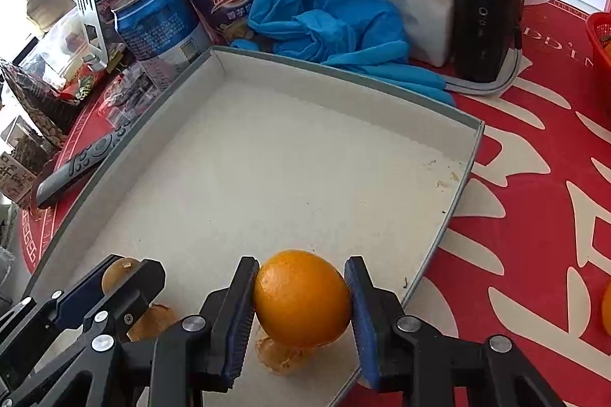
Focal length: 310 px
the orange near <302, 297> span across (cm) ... 3.2
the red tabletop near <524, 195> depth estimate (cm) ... 14.4
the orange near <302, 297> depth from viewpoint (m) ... 0.093
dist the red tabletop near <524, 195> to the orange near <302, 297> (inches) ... 5.6
